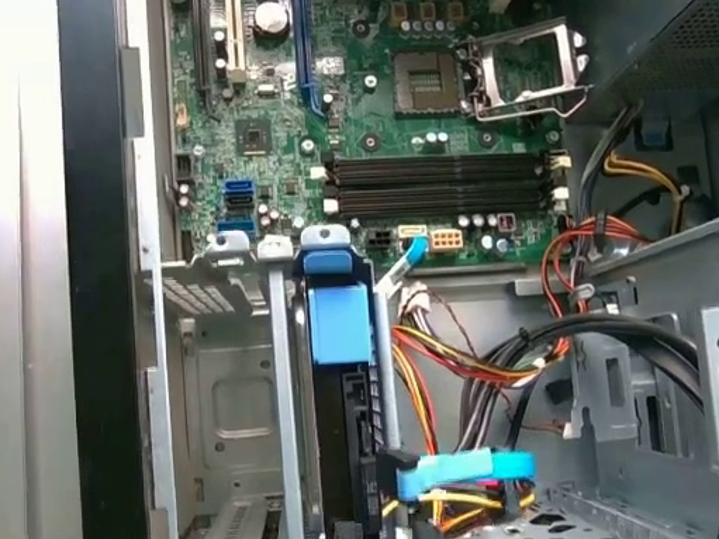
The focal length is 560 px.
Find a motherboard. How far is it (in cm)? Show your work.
Pixel: (328, 107)
Edges: (175, 130), (560, 130)
Size in the image = 560 − 175 = 385 px
True size ≈ 24.3 cm
Distance from the camera = focal length × true size ÷ size in the image = 560 × 24.3 ÷ 385 = 35.3 cm
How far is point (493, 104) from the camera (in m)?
0.347
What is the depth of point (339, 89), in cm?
34.9
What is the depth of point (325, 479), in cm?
19.6
